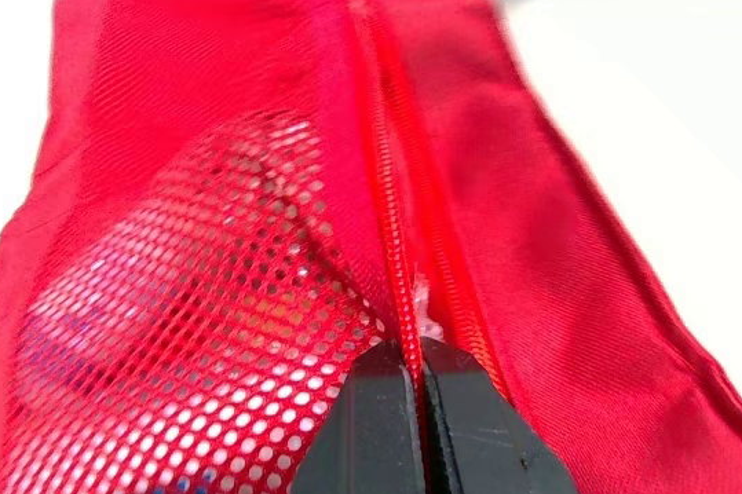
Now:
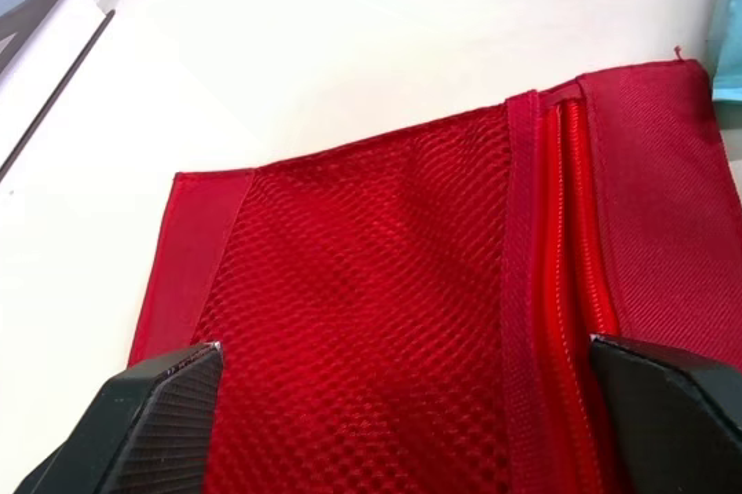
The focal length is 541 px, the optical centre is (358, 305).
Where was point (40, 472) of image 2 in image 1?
on the gripper
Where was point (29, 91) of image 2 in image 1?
out of view
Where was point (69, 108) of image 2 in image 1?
out of view
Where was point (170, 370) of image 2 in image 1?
on the gripper
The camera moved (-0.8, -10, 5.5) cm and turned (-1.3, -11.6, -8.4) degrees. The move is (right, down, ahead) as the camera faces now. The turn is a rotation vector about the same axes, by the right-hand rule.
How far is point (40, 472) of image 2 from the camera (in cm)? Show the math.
Same point in image 1: it moves with the camera, so can't triangulate
Depth ≈ 6.1 cm
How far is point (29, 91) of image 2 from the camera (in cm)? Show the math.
Same point in image 1: out of view, so can't triangulate
Depth ≈ 36.5 cm
